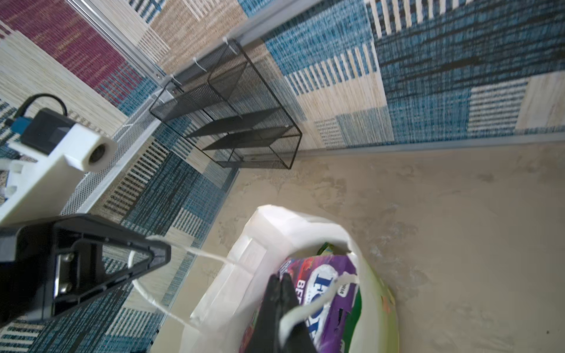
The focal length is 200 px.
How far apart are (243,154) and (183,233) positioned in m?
0.360

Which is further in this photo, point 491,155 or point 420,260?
point 491,155

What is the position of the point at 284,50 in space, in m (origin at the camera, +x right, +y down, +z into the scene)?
(0.012, -0.262, 0.451)

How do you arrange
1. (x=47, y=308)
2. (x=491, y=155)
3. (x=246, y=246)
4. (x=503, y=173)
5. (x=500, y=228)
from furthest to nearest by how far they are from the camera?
(x=491, y=155) > (x=503, y=173) > (x=500, y=228) > (x=246, y=246) > (x=47, y=308)

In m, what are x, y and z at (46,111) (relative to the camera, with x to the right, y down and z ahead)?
(-0.180, -0.046, 0.154)

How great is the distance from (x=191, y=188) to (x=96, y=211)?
280 millimetres

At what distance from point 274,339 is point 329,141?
609mm

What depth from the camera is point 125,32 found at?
0.571 metres

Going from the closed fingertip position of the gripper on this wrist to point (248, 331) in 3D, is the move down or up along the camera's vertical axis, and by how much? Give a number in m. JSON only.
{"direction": "down", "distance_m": 0.144}

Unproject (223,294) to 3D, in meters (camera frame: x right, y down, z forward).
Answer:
(-0.071, 0.143, 0.252)

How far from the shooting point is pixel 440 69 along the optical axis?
1.200 ft

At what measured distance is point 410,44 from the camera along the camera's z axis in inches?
13.93

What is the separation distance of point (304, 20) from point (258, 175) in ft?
1.605

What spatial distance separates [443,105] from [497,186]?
0.560ft

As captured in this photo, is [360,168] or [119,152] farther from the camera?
[119,152]

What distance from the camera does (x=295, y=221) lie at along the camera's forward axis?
10.60 inches

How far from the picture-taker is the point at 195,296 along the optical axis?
0.608m

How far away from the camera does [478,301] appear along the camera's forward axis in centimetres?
29.6

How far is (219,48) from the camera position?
441 mm

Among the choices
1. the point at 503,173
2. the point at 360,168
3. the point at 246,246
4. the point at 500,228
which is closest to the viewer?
the point at 246,246

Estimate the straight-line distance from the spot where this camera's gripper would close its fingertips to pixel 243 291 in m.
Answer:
0.199

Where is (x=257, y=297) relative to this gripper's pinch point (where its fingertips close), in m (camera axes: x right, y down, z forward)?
(-0.029, 0.109, 0.179)

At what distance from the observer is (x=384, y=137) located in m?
0.534

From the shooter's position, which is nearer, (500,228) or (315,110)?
(500,228)

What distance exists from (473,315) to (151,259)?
43.2 centimetres

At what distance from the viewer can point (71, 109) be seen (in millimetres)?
528

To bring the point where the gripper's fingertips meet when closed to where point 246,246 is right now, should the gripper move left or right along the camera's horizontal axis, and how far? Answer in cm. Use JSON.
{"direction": "left", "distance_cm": 4.5}
